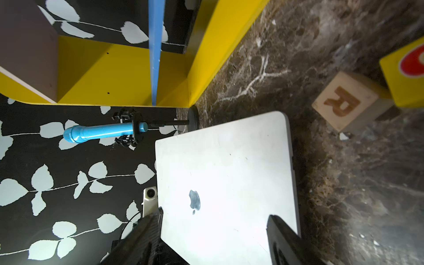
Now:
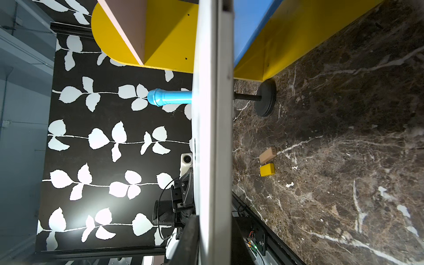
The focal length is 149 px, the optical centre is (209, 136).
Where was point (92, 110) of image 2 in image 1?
[1, 157]
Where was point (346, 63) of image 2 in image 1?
[226, 92]
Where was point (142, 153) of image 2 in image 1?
[75, 197]
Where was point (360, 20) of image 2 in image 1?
[226, 62]
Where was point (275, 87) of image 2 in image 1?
[197, 111]
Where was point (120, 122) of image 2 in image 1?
[44, 166]
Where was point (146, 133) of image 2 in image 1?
[80, 172]
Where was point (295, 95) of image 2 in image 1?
[208, 118]
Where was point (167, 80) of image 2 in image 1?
[104, 112]
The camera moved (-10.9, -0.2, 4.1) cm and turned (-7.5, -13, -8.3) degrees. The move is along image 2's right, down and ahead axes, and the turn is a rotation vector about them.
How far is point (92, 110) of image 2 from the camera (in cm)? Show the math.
Same point in image 1: (1, 157)
Lens distortion: small
Corrected for the turn = (1, 157) rotated by (7.5, 13, 8.3) degrees = (78, 113)
Parallax in x = 78 - 92 = -14 px
Pixels from centre = 78 - 209 = -131 px
Depth = (focal length * move right - pixels from centre * move ahead) / parallax = (149 * (-10.9) - (-131) * 4.1) / (-14) = (-1624.1 - (-537.1)) / (-14) = -1087 / (-14) = 77.6 cm
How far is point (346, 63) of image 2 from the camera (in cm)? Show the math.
Same point in image 1: (226, 92)
Lens distortion: small, but non-square pixels can throw off triangulation
Depth by eye ≈ 24.9 cm
